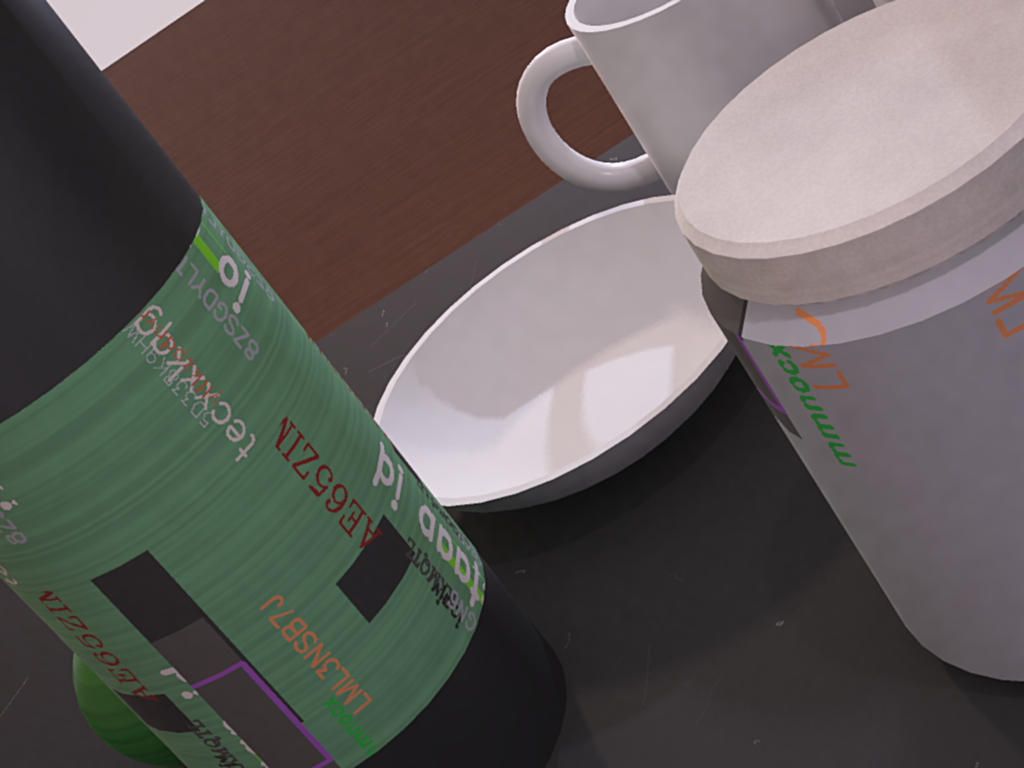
Q: Which of these two is further from the camera: the point at (355, 375), the bowl at (559, 365)?
A: the point at (355, 375)
Q: the point at (642, 247) further than 30in from cam
A: no
Q: distance from camera to the point at (306, 276)? [inches]
A: 113.6in
Q: Based on this photo, what's the distance between the point at (355, 375) and the bowl at (559, 365)? [inches]
A: 4.5in
